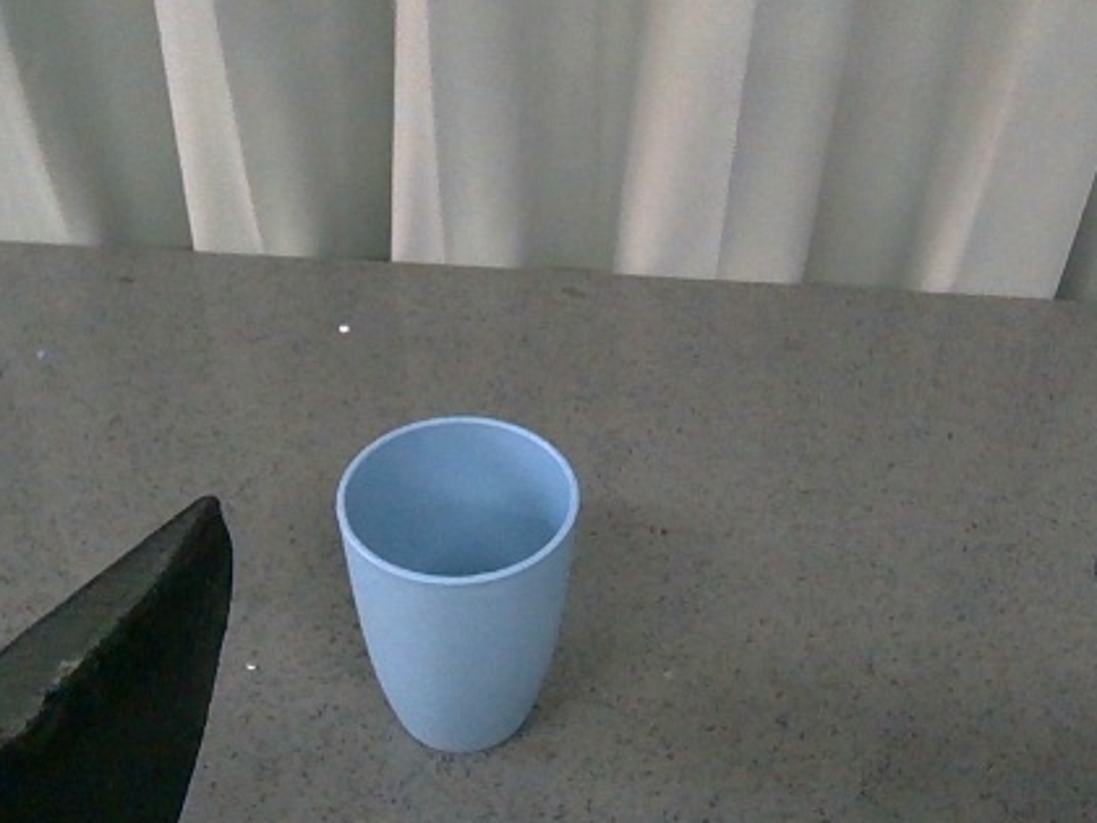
How wide is the blue cup, for grasping purposes? Round it. Tell me briefly.
Answer: Around 7cm across.
Along whichever side is longest, how long is the blue cup? Round it. Tell me briefly.
Answer: 12cm, roughly.
distance camera the blue cup
Round it. Tell me briefly.
Answer: 40cm, roughly.
